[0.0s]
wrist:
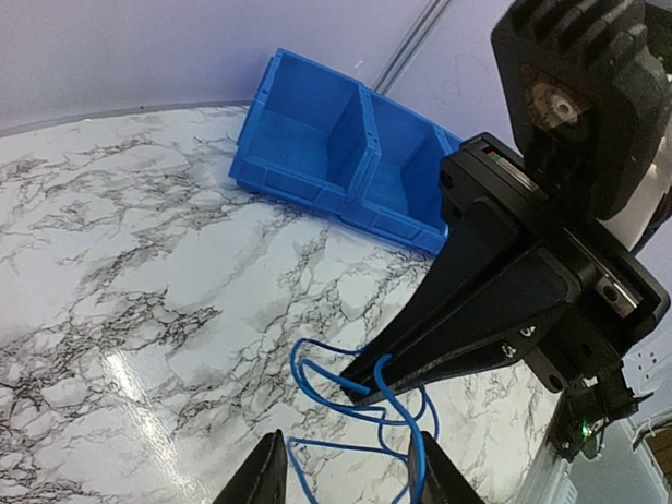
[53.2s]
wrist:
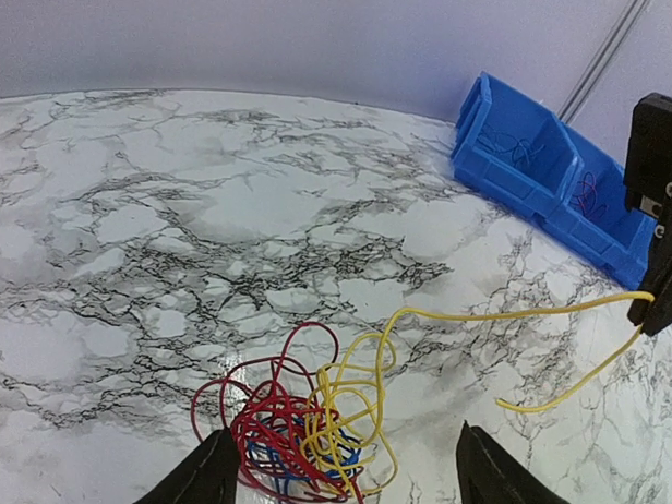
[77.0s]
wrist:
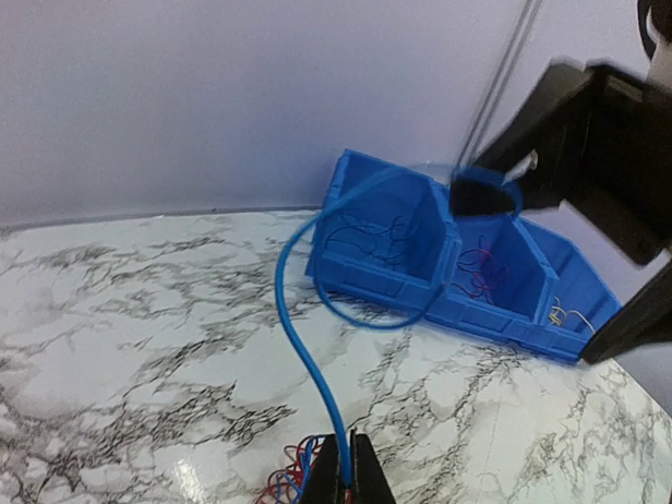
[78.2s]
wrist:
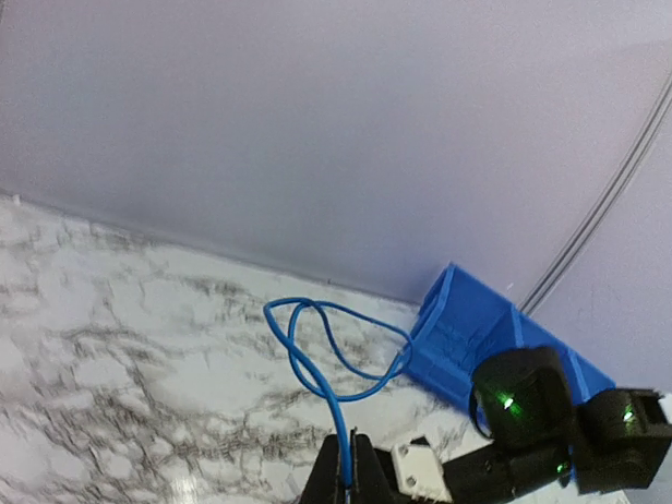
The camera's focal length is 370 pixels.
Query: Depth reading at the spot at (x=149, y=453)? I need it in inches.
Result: 10.0 inches
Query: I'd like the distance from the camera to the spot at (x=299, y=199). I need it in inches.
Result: 21.8 inches
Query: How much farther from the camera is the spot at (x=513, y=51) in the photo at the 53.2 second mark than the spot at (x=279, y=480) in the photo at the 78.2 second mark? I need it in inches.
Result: 10.9 inches
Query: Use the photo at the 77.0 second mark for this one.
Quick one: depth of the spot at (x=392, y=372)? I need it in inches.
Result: 14.4 inches
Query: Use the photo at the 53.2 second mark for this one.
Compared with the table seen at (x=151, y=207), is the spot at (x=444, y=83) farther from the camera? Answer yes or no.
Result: yes
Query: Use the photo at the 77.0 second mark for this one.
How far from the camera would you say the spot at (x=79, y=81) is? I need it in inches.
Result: 12.8 inches
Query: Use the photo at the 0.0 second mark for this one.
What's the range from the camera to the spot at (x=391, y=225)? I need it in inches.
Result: 19.2 inches
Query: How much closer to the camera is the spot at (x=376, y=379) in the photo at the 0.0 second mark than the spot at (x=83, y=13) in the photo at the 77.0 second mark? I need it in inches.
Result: 6.6 inches
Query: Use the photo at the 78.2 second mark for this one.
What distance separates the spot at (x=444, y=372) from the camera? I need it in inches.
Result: 18.6 inches
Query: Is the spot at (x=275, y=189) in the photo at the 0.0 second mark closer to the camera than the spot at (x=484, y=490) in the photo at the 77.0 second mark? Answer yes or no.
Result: no
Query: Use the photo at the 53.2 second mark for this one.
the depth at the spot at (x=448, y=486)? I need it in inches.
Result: 7.9 inches
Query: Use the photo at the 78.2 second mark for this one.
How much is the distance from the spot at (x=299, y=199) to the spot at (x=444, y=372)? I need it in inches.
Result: 13.0 inches
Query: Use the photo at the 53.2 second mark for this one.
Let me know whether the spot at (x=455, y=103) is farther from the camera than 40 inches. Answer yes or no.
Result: no
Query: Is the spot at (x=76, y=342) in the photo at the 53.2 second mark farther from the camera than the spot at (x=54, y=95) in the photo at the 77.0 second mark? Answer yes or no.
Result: no
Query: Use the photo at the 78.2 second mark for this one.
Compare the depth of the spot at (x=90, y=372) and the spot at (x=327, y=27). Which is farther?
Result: the spot at (x=327, y=27)
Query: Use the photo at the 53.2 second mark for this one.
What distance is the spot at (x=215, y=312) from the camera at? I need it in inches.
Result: 9.4 inches
